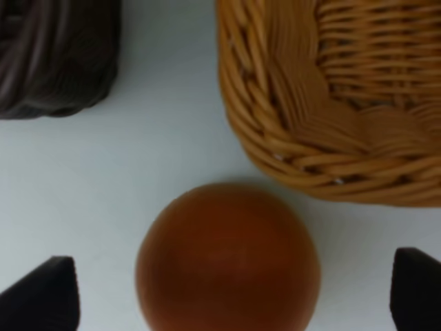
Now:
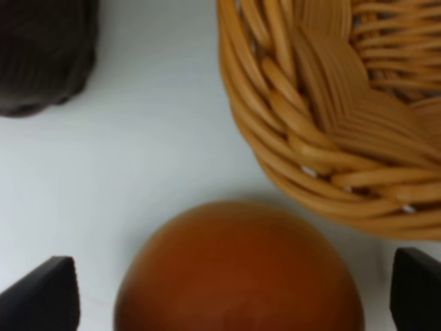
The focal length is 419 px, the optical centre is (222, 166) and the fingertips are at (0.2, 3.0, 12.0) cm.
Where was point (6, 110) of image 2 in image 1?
[52, 111]
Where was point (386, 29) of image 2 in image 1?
[344, 53]
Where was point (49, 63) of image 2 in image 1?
[89, 75]
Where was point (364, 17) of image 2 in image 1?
[328, 43]
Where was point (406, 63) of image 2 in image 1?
[357, 79]
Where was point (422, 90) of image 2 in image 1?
[370, 100]
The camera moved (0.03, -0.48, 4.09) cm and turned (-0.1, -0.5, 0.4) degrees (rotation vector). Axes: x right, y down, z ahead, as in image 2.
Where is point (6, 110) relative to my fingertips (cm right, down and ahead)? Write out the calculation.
In image 1: (52, 111)
Lens distortion: small
With the camera's turn undone = (52, 111) rotated by (0.1, 0.5, -0.4) degrees = (56, 112)
Shift in x = 56 - 6 = 50 px
Pixels from centre = 56 - 222 = -166 px
Depth = (focal length · move right - pixels from centre · move ahead) / shift = (419 · 0.03 - (-166) · 4.09) / 50 = (12.57 - (-678.94)) / 50 = 691.51 / 50 = 13.8 cm
Right of the camera = (x - centre x) · depth / focal length = (6 - 222) · 13.8 / 419 = -7.1 cm
Down from the camera = (y - centre y) · depth / focal length = (110 - 166) · 13.8 / 419 = -1.8 cm
Offset = (right, down, depth) - fingertips = (-7.1, -1.8, 13.8) - (0.2, 3.0, 12.0) = (-7.3, -4.8, 1.8) cm
Between the fingers? no
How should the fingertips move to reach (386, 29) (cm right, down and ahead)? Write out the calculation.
In image 1: (344, 53)
Lens distortion: small
With the camera's turn undone = (344, 53) rotated by (0.1, 0.5, -0.4) degrees = (347, 51)
Shift in x = 347 - 386 = -39 px
Pixels from centre = 347 - 222 = 125 px
Depth = (focal length · move right - pixels from centre · move ahead) / shift = (419 · 0.03 - 125 · 4.09) / (-39) = (12.57 - 511.25) / (-39) = -498.68 / (-39) = 12.8 cm
Right of the camera = (x - centre x) · depth / focal length = (386 - 222) · 12.8 / 419 = 5.0 cm
Down from the camera = (y - centre y) · depth / focal length = (29 - 166) · 12.8 / 419 = -4.2 cm
Offset = (right, down, depth) - fingertips = (5.0, -4.2, 12.8) - (0.2, 3.0, 12.0) = (4.8, -7.2, 0.8) cm
Between the fingers? no
